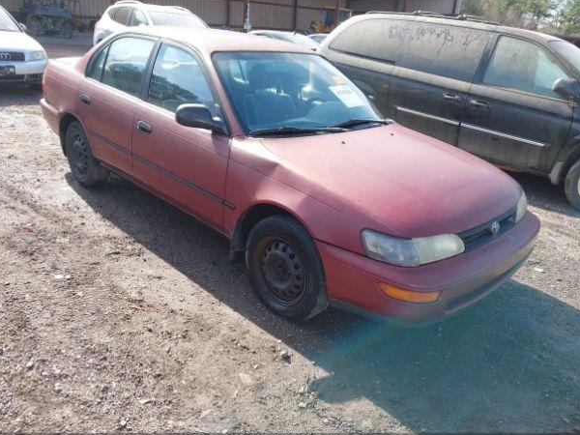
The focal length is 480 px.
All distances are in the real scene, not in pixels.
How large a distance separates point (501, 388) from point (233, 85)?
2530 millimetres

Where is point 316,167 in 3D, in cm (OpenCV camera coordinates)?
(16, -29, 284)

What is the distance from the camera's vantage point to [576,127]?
16.6 ft

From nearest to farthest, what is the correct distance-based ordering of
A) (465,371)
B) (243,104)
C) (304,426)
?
(304,426) < (465,371) < (243,104)

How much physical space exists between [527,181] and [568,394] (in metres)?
4.10

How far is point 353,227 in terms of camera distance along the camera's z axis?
256 cm

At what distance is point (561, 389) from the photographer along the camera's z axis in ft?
8.93

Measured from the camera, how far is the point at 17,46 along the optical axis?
8215 millimetres

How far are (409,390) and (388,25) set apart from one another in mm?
5308

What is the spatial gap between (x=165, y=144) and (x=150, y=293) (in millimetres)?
1105

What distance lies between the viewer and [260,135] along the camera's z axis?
124 inches

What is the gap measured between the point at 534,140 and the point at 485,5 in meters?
55.6

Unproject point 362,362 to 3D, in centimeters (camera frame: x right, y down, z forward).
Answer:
(42, 85, 281)

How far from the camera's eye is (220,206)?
329cm

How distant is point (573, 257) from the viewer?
4279mm

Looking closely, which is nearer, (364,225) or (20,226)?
(364,225)

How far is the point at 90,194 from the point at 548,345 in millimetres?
4175

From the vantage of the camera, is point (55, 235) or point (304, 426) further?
point (55, 235)

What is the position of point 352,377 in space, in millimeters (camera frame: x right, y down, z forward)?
(349, 895, 2696)

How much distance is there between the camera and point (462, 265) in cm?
259

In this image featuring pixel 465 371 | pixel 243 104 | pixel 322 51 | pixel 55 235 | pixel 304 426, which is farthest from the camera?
pixel 322 51

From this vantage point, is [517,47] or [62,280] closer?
[62,280]

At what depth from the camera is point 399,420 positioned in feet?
7.95
